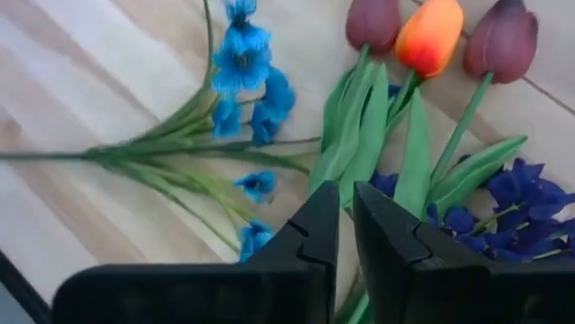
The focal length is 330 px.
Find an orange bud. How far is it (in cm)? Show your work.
Position in the image: (432, 33)
Opposite edges: (408, 66), (458, 3)
Span in pixels = √((458 − 408)² + (66 − 3)²) = 80 px
Real span ≈ 4.4 cm
Depth = focal length × real span / span in pixels = 330 × 4.4 / 80 = 18.2 cm
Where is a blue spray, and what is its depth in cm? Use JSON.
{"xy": [242, 64], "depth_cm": 19.8}
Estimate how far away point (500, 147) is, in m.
0.19
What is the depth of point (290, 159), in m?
0.23
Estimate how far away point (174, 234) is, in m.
0.25
